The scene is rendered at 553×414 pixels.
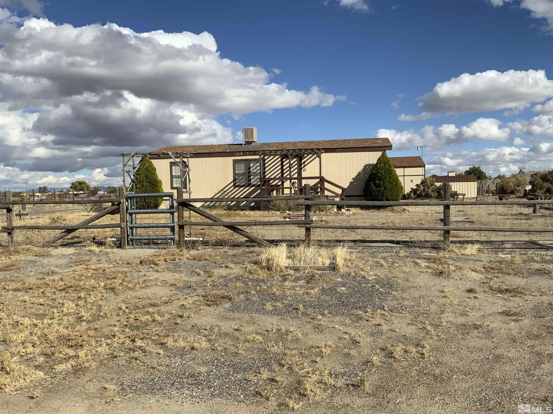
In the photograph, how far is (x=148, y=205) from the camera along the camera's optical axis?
2381cm

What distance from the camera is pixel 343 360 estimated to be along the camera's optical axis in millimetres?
3816

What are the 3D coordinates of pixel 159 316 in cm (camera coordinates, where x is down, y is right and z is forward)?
(140, -150, 508)

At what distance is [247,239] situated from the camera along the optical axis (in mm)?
10836

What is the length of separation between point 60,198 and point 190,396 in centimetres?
4187

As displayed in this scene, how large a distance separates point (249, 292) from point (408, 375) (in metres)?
3.03

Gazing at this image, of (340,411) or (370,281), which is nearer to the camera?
(340,411)

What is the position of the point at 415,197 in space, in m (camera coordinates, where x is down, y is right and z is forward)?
(-0.76, 11.36, 32.50)

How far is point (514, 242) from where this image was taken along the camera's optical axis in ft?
32.8

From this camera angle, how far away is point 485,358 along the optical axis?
3801mm

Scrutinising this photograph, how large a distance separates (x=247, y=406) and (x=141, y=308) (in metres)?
2.85

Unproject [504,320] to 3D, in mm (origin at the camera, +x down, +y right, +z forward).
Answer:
(1359, 2738, 4758)

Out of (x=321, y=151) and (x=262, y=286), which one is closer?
(x=262, y=286)

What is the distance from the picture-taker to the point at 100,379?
351 centimetres

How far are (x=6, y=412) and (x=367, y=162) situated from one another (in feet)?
71.2

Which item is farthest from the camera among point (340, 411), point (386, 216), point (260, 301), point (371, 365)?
point (386, 216)

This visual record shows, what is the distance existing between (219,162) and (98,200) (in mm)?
14499

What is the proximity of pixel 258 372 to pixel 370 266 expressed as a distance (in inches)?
174

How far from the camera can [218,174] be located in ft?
80.0

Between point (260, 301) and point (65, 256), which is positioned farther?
point (65, 256)

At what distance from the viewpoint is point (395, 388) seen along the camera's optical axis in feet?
10.9

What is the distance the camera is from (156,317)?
5008mm

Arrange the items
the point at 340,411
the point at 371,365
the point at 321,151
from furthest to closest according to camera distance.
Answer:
the point at 321,151 > the point at 371,365 > the point at 340,411
